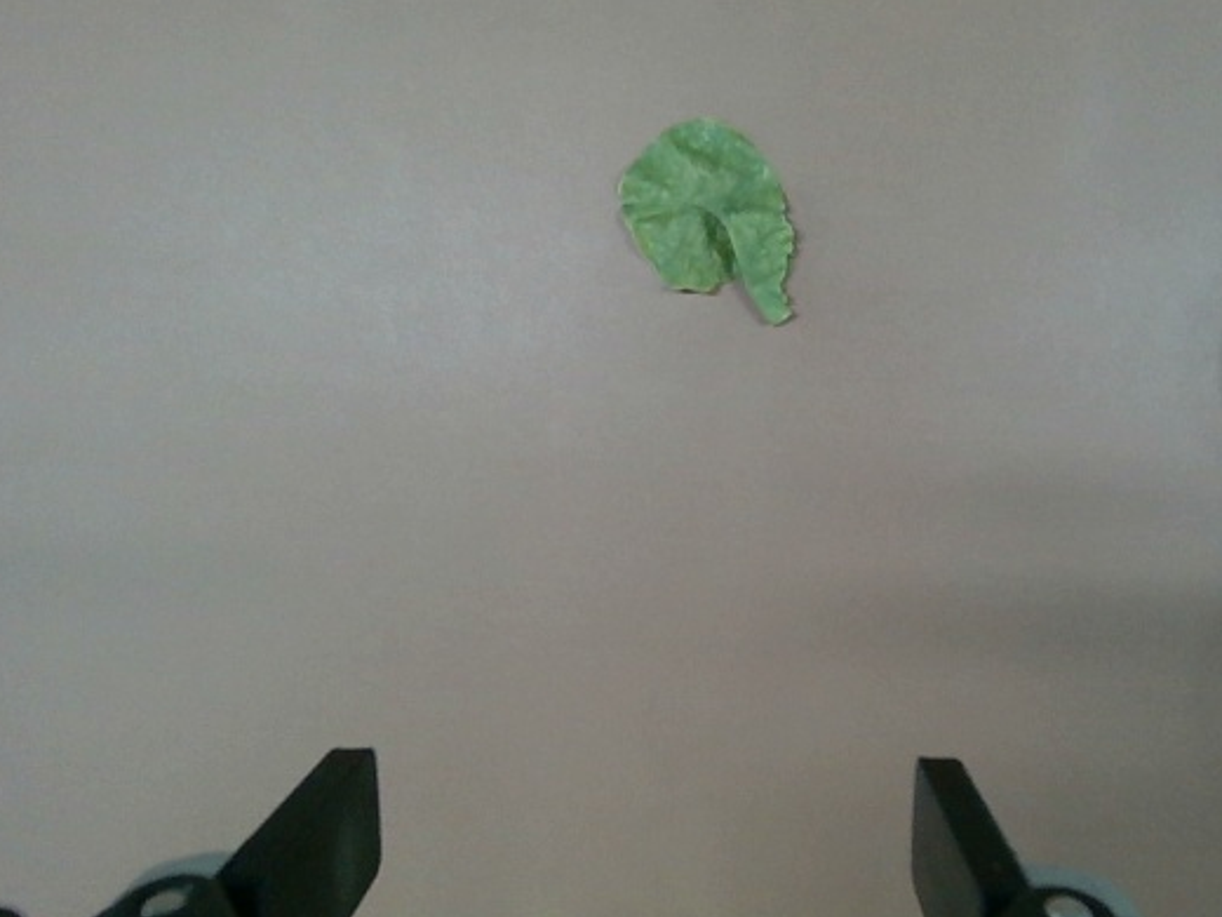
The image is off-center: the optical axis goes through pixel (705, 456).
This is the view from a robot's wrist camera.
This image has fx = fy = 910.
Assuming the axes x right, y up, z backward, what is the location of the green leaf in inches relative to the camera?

(-0.1, 6.8, -24.0)

